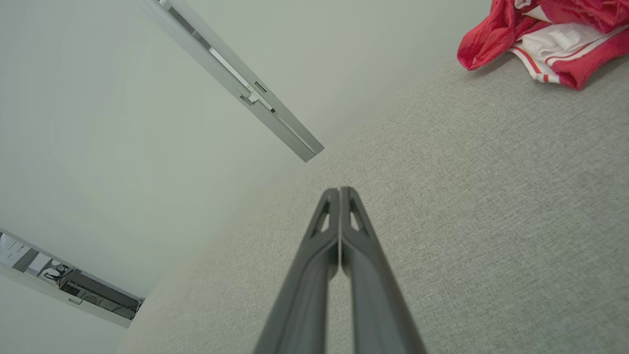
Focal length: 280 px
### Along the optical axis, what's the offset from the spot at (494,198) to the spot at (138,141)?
24 inches.

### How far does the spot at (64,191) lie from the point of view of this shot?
Estimated at 35 inches.

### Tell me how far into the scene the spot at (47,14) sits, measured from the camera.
About 25 inches.

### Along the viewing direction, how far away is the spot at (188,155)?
33 inches.

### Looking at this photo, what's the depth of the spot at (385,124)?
Approximately 15 inches.

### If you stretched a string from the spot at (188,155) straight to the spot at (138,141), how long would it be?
Estimated: 5 inches.

